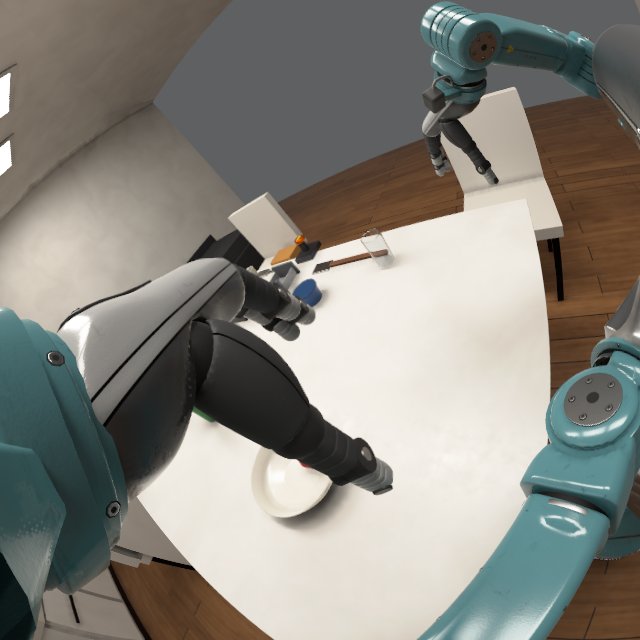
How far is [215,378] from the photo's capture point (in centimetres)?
7.9

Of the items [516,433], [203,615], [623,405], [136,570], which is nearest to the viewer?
[623,405]

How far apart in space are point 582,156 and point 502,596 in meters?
3.117

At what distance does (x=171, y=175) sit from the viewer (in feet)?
12.284

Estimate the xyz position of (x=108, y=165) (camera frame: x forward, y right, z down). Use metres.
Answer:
(3.018, -2.776, -2.028)

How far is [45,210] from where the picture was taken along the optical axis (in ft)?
7.961

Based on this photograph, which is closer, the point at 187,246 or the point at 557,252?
the point at 557,252

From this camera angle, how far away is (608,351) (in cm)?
19.4

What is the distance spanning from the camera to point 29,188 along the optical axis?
2.194m

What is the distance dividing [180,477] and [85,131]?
12.947 feet

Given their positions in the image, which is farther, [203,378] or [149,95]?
[149,95]

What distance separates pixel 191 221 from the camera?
13.102 ft

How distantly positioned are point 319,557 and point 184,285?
25.05 inches

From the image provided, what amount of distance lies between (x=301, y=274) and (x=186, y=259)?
320.1 centimetres

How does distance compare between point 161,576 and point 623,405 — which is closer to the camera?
point 623,405

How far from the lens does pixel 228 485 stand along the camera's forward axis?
2.511ft

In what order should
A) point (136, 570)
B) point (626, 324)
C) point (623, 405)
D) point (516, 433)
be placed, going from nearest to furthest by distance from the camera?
point (623, 405)
point (626, 324)
point (516, 433)
point (136, 570)

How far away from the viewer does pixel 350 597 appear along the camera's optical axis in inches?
15.82

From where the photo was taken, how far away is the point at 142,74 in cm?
234.9

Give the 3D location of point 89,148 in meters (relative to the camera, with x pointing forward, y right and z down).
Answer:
(2.782, -3.010, -2.239)

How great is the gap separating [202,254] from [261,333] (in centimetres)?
337.9

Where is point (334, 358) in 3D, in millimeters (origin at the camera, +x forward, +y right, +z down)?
(861, 41, 108)

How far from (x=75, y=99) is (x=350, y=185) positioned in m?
3.670
